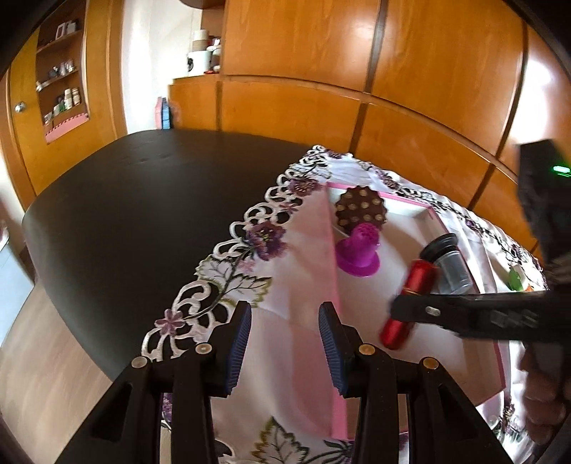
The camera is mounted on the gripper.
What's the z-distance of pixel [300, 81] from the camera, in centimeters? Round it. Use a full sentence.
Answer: Pixel [300, 81] is at a depth of 41 centimeters.
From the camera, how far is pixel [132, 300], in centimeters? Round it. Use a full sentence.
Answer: Seen from the camera, pixel [132, 300] lies at a depth of 18 centimeters.
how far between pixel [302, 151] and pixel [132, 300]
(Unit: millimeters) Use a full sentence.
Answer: Measured in 3D, the distance from pixel [302, 151] to pixel [132, 300] is 440 millimeters.
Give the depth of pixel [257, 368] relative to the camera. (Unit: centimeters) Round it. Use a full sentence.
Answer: Pixel [257, 368] is at a depth of 15 centimeters.
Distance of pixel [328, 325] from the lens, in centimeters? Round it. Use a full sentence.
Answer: In this image, the depth of pixel [328, 325] is roughly 10 centimeters.
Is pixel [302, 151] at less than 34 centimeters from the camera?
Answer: nope
